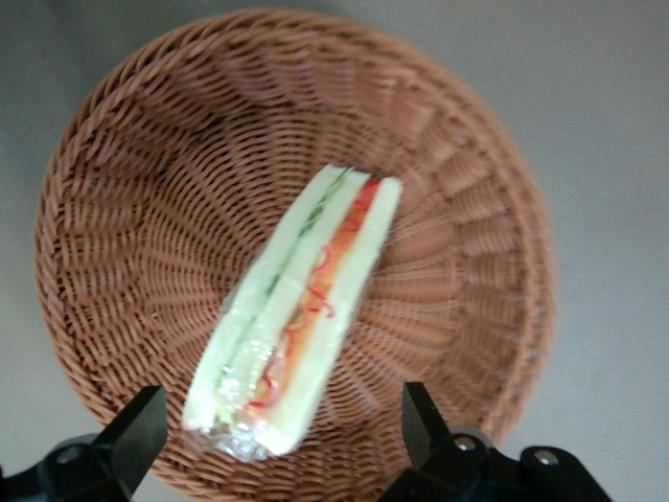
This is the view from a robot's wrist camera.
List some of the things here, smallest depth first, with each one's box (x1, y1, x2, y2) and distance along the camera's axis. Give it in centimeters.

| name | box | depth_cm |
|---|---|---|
| wrapped sandwich | [182, 165, 400, 460] | 18.1 |
| brown wicker basket | [36, 9, 554, 501] | 26.2 |

